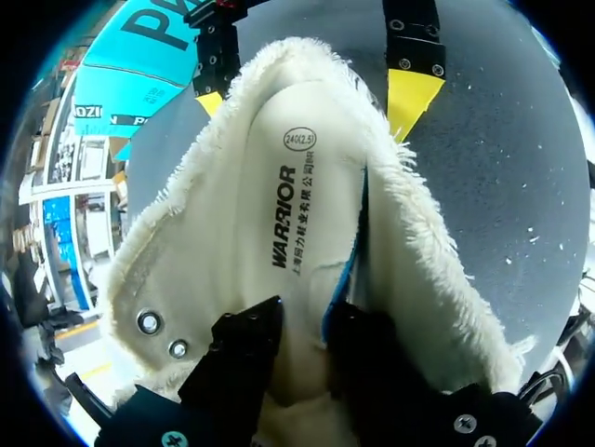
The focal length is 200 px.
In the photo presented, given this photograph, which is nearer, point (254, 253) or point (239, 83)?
point (239, 83)

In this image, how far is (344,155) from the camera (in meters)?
0.08

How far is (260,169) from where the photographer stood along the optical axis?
9.3cm

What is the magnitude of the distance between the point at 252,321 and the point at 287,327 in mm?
27

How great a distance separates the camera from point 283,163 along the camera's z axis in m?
0.09

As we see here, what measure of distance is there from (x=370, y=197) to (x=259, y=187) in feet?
0.17

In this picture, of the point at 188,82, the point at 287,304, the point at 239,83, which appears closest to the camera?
the point at 239,83

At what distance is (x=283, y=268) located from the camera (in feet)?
0.32

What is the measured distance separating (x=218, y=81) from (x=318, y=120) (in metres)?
0.06

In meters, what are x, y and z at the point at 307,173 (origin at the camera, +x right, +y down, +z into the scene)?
(0.002, -0.026, 0.089)

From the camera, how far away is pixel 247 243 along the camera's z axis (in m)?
0.10

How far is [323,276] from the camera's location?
0.296ft

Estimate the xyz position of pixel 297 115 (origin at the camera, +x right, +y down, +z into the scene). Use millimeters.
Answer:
(-3, -55, 85)

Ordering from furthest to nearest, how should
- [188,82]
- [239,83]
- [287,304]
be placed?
1. [188,82]
2. [287,304]
3. [239,83]

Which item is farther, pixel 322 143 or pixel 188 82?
pixel 188 82

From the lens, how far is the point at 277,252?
0.10 m

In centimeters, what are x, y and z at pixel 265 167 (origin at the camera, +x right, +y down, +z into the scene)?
(-1.9, -3.1, 9.3)

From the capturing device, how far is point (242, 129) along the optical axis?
0.08 m

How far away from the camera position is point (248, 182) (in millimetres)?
93

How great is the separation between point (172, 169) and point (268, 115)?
5.95 inches

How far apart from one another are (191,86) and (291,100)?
0.17 meters

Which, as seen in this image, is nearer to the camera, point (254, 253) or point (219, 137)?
point (219, 137)
